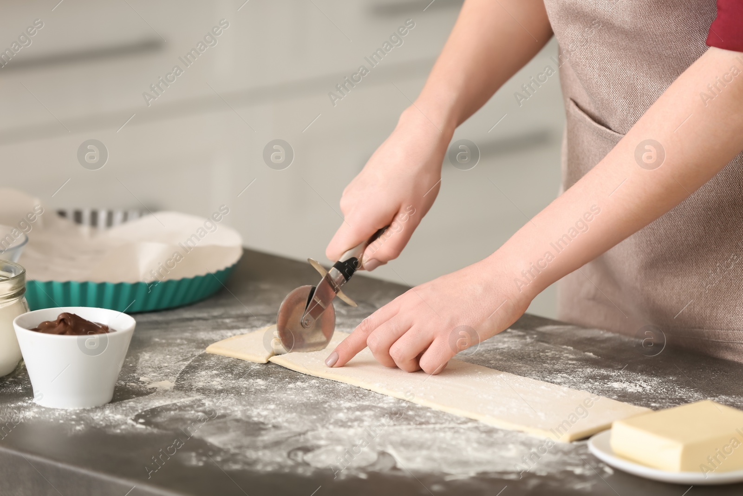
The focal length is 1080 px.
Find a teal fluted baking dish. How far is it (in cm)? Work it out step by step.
Location: (122, 290)
Edges: (27, 281), (221, 287)
Apparent span = sqrt((221 - 27)**2 + (287 - 281)**2) = 194 px
Real span ~ 21.6 cm
Distance from the camera = focal length * real span / apparent span = 1080 * 21.6 / 194 = 120.2 cm
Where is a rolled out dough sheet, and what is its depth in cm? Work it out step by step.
Location: (466, 392)
Edges: (213, 344), (647, 410)
Apparent span = sqrt((647 - 213)**2 + (410 - 344)**2) = 439 px
Real span ~ 40.1 cm
Distance from the camera = focal length * real span / apparent span = 1080 * 40.1 / 439 = 98.7 cm
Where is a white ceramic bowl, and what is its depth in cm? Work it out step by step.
Location: (74, 357)
Edges: (26, 364), (127, 349)
Apparent span = sqrt((127 - 26)**2 + (364 - 349)**2) = 102 px
Real span ~ 8.8 cm
Distance from the camera = focal length * real span / apparent span = 1080 * 8.8 / 102 = 93.2 cm
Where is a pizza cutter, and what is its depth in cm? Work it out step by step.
Location: (318, 303)
Edges: (285, 351), (383, 228)
Apparent span = sqrt((383 - 285)**2 + (351 - 228)**2) = 157 px
Real span ~ 15.9 cm
Distance from the camera = focal length * real span / apparent span = 1080 * 15.9 / 157 = 109.4 cm
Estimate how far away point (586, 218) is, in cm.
97.6
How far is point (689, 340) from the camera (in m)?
1.157
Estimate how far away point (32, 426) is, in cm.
90.5
